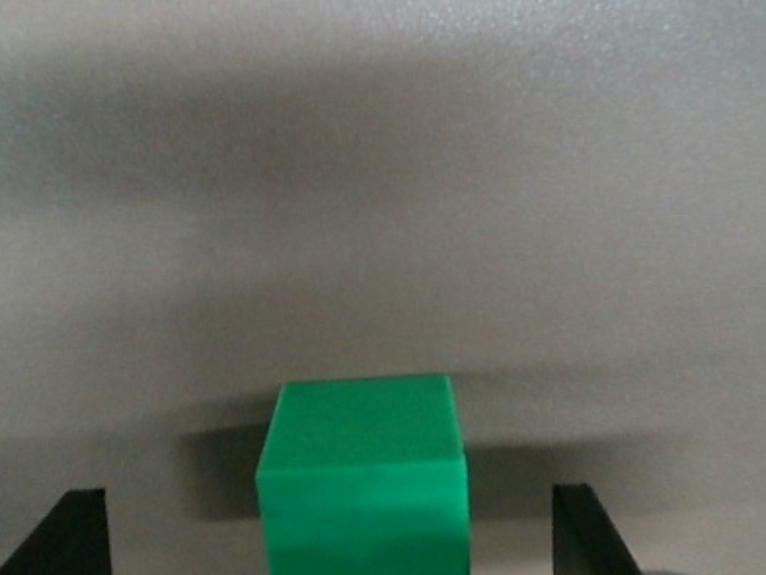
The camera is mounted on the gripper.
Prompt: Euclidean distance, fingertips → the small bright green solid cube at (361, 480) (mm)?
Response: 45 millimeters in a straight line.

